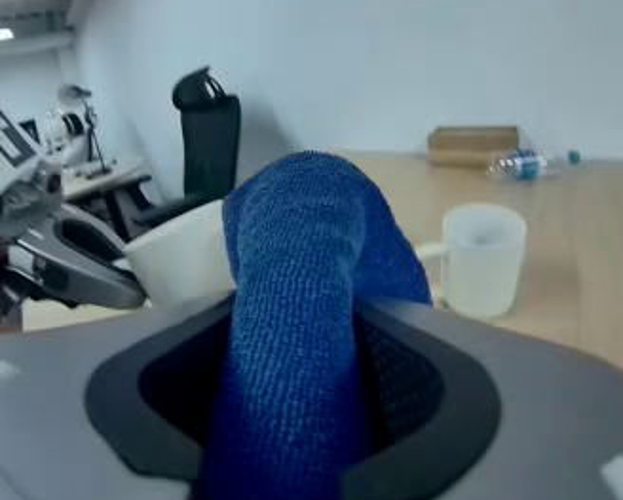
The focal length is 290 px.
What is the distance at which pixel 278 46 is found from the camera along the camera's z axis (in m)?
0.892

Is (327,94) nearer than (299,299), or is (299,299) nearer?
(299,299)

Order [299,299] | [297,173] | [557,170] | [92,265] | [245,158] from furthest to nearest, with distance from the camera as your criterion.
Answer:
1. [245,158]
2. [557,170]
3. [92,265]
4. [297,173]
5. [299,299]

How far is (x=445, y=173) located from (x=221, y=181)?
2.634ft

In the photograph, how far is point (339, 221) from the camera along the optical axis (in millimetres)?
108

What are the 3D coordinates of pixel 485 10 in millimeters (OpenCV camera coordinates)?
(451, -547, 479)

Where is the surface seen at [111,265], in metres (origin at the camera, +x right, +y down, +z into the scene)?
(-0.151, 0.020, 0.198)

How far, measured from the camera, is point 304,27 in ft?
2.582

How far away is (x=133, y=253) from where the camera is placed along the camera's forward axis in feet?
0.597

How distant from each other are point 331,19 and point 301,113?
0.373 metres

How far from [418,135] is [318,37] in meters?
0.482

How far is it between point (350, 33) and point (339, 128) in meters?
0.333

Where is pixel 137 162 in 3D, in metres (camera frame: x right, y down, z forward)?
(-1.017, -0.454, 1.454)

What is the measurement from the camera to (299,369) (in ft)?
0.247

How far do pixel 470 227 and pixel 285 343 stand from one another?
30.0 cm

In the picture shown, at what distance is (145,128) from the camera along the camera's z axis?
2020 millimetres

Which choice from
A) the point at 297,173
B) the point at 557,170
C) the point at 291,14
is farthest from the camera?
the point at 291,14

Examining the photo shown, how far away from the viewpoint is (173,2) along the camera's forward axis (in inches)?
42.55

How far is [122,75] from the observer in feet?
6.236

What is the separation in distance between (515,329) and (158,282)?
334 millimetres

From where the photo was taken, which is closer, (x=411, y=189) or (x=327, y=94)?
(x=411, y=189)

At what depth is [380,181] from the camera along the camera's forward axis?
0.681 meters

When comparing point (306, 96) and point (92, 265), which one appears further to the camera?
point (306, 96)
